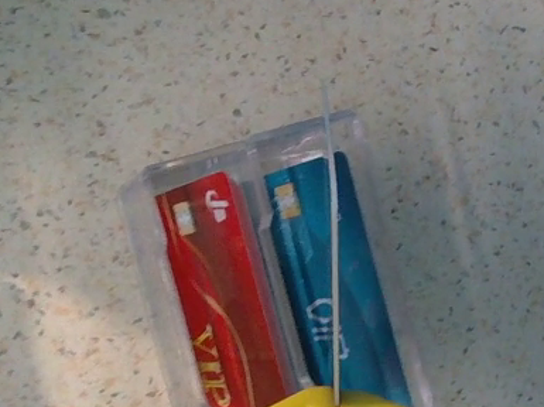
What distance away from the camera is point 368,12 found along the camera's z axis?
22.6 cm

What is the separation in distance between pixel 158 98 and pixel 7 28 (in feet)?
0.198

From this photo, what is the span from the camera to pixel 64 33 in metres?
0.220

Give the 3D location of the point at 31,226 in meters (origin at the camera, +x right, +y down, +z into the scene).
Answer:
(-0.089, 0.009, 0.216)

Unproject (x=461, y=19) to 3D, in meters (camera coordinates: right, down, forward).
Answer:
(0.080, -0.078, 0.228)

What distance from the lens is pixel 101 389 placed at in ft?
0.705

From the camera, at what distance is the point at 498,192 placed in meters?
0.226

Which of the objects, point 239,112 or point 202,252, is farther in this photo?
point 239,112

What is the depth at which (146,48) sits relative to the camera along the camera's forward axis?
0.221 meters

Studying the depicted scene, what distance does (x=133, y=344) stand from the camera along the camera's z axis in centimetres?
21.6

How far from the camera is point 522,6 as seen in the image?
23.0 centimetres

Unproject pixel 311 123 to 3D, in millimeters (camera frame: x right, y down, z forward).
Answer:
(16, -32, 223)

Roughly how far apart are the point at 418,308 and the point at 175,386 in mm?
101

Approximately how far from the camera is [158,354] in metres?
0.216

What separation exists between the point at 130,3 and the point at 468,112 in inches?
5.60

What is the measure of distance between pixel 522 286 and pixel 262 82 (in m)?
0.138

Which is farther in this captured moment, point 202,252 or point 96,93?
point 96,93

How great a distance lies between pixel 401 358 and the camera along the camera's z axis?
0.221 metres

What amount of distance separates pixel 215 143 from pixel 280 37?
0.050 m

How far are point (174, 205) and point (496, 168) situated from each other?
0.440 feet
